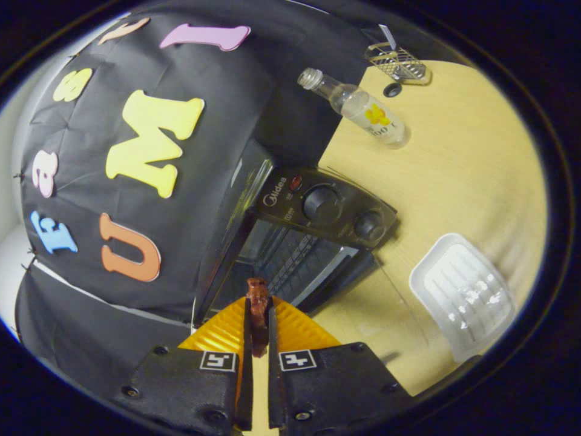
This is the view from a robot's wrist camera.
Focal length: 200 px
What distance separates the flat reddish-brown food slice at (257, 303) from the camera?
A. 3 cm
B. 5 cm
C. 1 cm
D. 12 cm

D

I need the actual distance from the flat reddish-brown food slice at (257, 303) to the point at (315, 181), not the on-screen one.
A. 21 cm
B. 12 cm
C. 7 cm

B

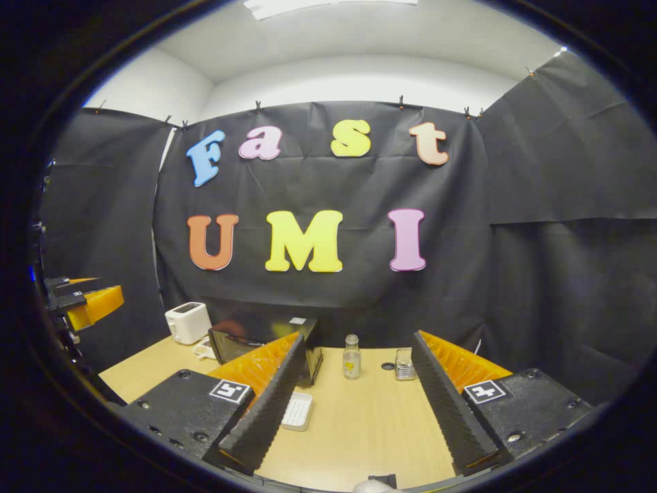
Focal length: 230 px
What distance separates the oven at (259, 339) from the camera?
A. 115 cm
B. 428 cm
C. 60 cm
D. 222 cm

C

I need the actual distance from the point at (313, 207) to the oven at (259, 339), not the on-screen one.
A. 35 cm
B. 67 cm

B

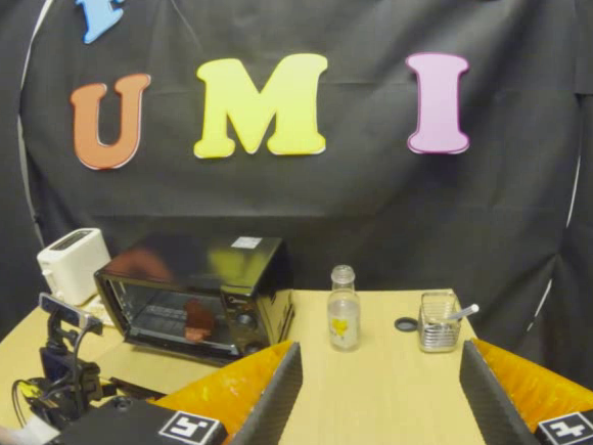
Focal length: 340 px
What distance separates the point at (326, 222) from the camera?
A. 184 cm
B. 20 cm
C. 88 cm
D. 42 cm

C

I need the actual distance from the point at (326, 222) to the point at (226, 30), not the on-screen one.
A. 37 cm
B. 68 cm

B

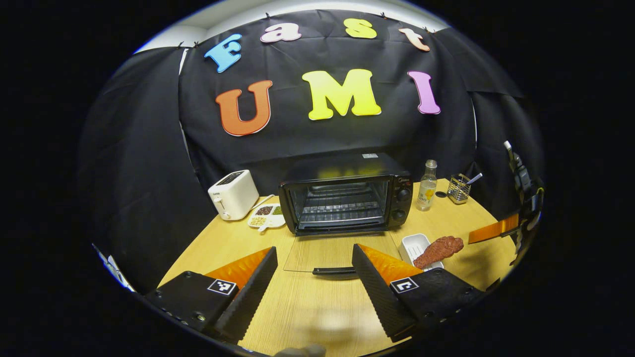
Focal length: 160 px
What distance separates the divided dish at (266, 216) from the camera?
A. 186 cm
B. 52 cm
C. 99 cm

B

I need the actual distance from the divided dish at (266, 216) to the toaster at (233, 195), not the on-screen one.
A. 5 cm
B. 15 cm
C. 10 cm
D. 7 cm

B

